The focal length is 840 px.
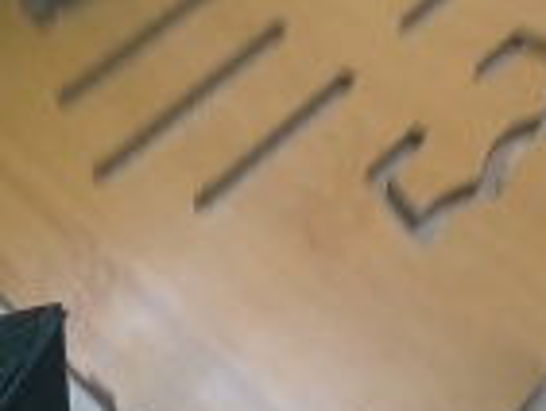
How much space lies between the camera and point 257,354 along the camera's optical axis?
0.116 m

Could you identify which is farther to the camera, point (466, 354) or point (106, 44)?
point (106, 44)

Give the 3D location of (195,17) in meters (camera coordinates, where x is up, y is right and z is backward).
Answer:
(0.031, -0.013, -0.146)

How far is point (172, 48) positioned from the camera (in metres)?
0.143

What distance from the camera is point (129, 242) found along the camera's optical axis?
125mm

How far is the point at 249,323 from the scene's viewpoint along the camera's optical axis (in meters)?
0.119

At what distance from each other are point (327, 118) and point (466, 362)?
4.5 cm

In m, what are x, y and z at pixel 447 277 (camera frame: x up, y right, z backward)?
(-0.011, 0.025, -0.122)

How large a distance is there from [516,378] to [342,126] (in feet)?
0.156

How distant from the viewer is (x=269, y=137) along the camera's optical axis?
0.440 feet

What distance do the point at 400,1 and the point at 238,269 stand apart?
0.058m

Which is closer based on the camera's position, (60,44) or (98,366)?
(98,366)

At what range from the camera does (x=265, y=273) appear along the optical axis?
123 millimetres

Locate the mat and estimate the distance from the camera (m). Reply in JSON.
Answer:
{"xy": [315, 191], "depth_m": 0.129}

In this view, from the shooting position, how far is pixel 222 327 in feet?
0.388

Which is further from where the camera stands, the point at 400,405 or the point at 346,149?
the point at 346,149

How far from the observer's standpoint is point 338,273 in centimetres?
12.2
